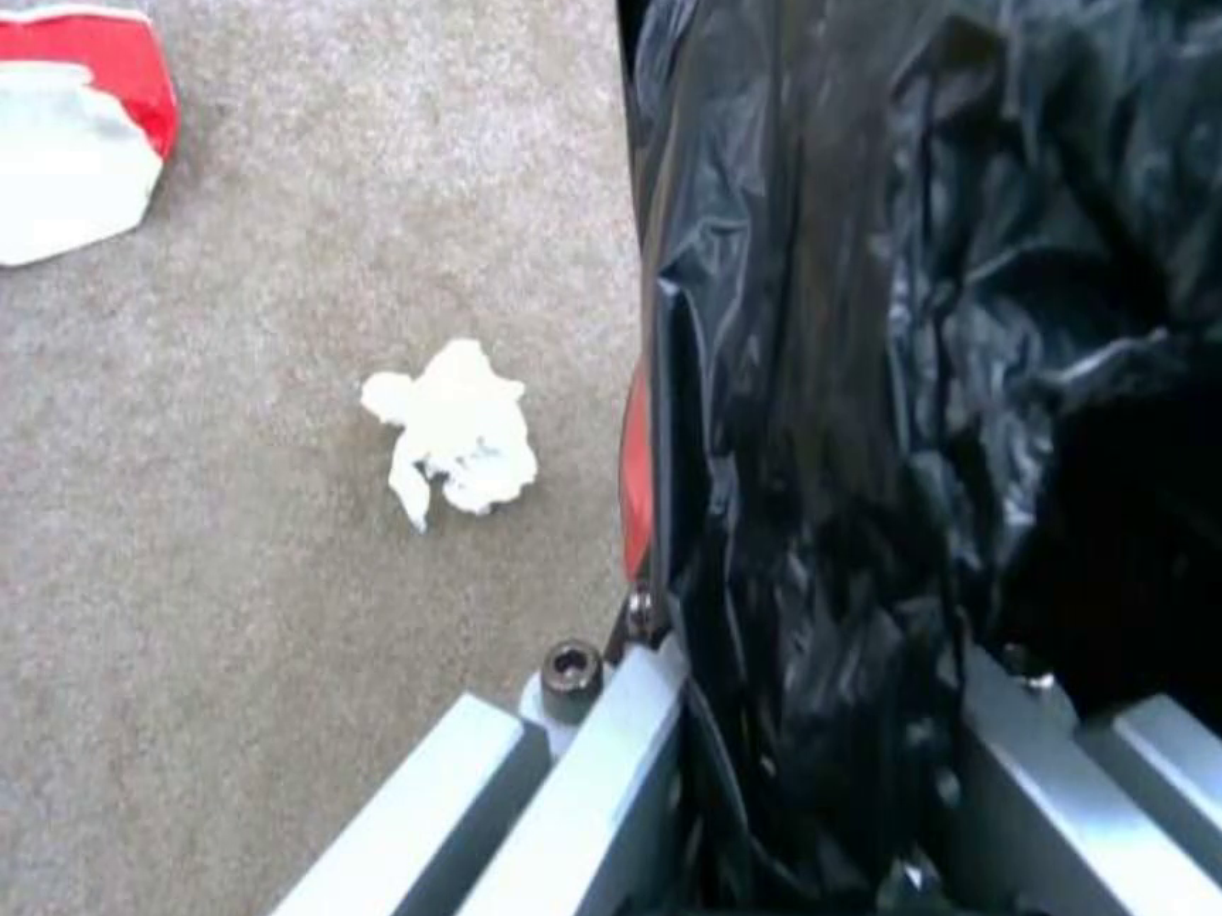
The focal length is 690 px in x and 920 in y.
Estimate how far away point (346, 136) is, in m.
0.446
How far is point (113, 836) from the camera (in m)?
0.278
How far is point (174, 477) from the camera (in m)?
0.333
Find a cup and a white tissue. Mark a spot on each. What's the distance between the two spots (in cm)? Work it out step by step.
Cup: pixel (71, 132), depth: about 33.9 cm
White tissue: pixel (453, 432), depth: about 37.7 cm
Gap across the image: about 20.8 cm
Depth gap = 37.7 - 33.9 = 3.8 cm
Distance = sqrt(gap across the image^2 + depth gap^2) = sqrt(20.8^2 + 3.8^2) = 21.1 cm
